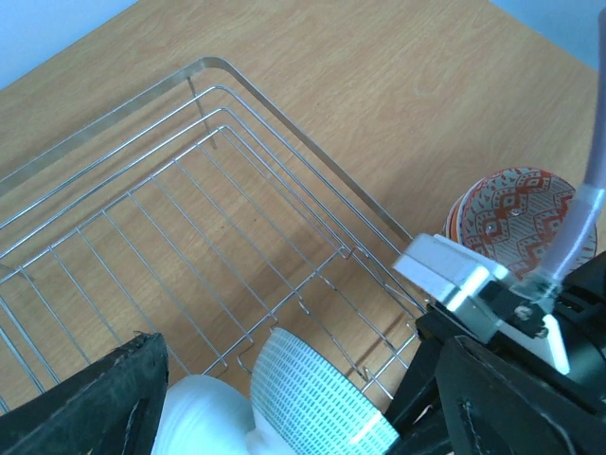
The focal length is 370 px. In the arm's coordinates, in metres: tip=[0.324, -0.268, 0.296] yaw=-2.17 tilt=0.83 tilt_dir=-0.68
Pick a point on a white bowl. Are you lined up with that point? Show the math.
White bowl: pixel (314, 408)
Going straight down, the gripper lands at: (286, 361)
Gap right in the picture ~ 0.013 m
Gap up in the picture ~ -0.020 m
Picture right, in the arm's axes = (cos(yaw), sin(yaw)) = (cos(-2.17), sin(-2.17)) = (-0.564, -0.826)
Picture up, in the arm's axes = (-sin(yaw), cos(yaw)) = (0.826, -0.564)
Move = gap right * picture right + gap up * picture up = 0.013 * (-0.564, -0.826) + (-0.020) * (0.826, -0.564) = (-0.024, 0.001) m
Target = tip + move = (0.324, -0.268) + (-0.024, 0.001) = (0.300, -0.267) m
Length of the move = sqrt((-0.024)**2 + 0.001**2) = 0.024 m
Lined up (within 0.02 m)? 0.024 >= 0.02, so no
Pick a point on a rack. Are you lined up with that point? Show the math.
Rack: pixel (199, 223)
Going straight down, the gripper lands at: (286, 361)
Gap right in the picture ~ -0.090 m
Gap up in the picture ~ 0.143 m
Picture right, in the arm's axes = (cos(yaw), sin(yaw)) = (cos(-2.17), sin(-2.17)) = (-0.564, -0.826)
Picture up, in the arm's axes = (-sin(yaw), cos(yaw)) = (0.826, -0.564)
Move = gap right * picture right + gap up * picture up = -0.090 * (-0.564, -0.826) + 0.143 * (0.826, -0.564) = (0.169, -0.006) m
Target = tip + move = (0.324, -0.268) + (0.169, -0.006) = (0.493, -0.274) m
Length of the move = sqrt(0.169**2 + (-0.006)**2) = 0.169 m
Lined up (within 0.02 m)? 0.169 >= 0.02, so no
